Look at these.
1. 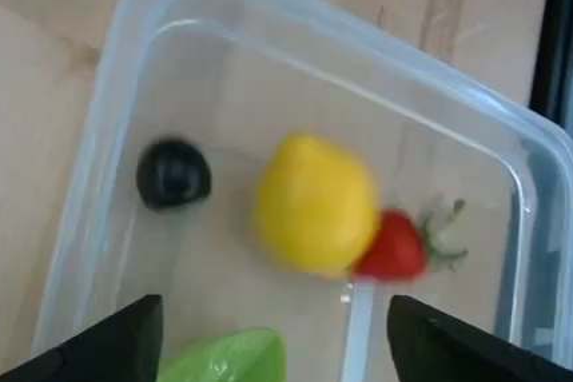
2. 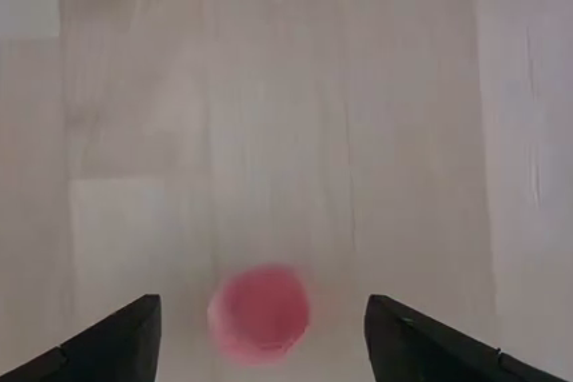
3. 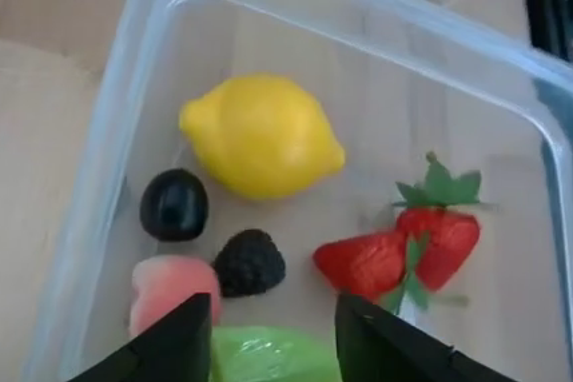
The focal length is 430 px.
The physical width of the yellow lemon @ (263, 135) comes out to 4.5 centimeters.
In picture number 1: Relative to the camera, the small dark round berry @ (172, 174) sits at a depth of 14.3 centimeters.
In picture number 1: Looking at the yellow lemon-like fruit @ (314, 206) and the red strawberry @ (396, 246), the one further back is the red strawberry.
